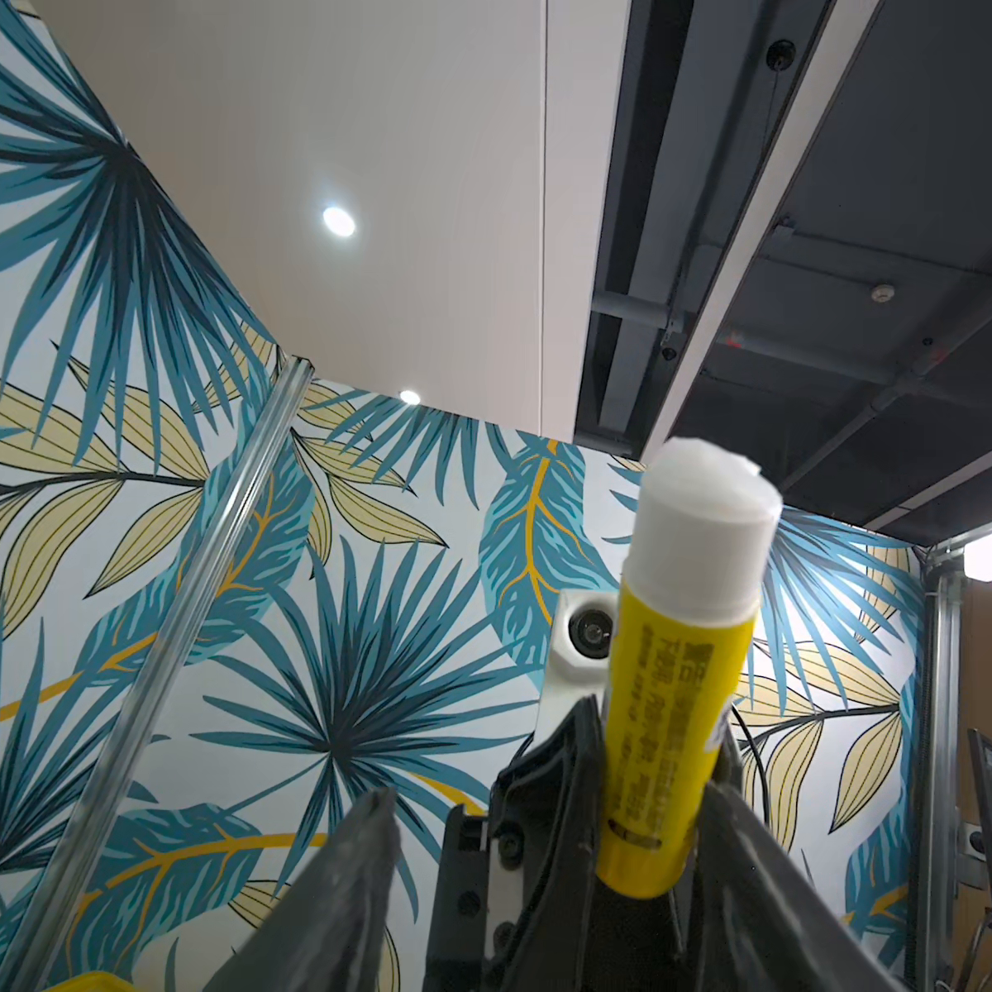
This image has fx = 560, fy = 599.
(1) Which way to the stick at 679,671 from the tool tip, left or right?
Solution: Right
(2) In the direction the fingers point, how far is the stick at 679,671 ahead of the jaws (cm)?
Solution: 0.9cm
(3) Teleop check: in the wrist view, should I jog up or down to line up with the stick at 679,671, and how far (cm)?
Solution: Up 2.0cm
